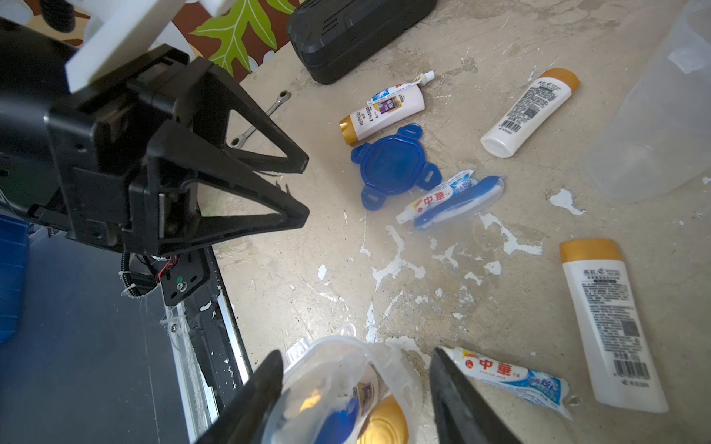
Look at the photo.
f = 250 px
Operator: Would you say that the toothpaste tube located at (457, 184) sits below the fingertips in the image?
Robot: No.
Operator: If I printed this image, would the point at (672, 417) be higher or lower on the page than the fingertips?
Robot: Lower.
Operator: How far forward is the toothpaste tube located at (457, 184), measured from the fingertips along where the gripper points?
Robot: 0.211 m.
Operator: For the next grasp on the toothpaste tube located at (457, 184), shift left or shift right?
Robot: Right.
